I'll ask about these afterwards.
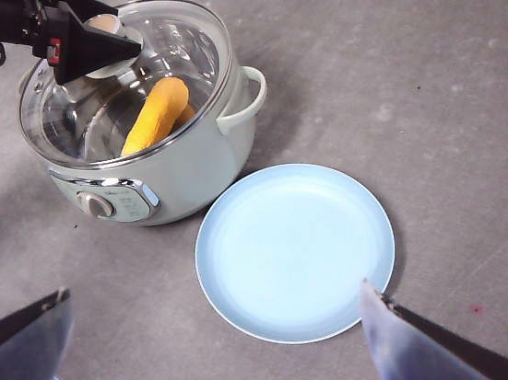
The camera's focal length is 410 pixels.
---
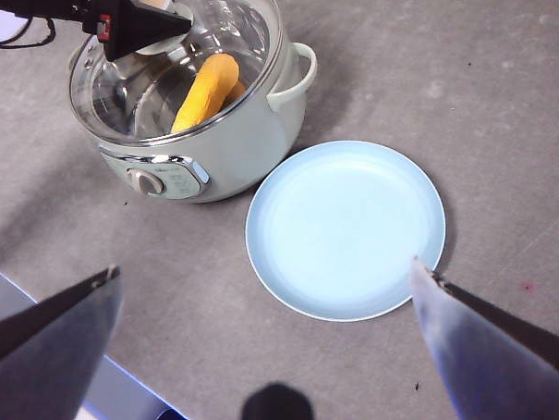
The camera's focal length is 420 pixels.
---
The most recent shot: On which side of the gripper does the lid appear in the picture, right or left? left
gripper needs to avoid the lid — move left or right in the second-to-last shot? right
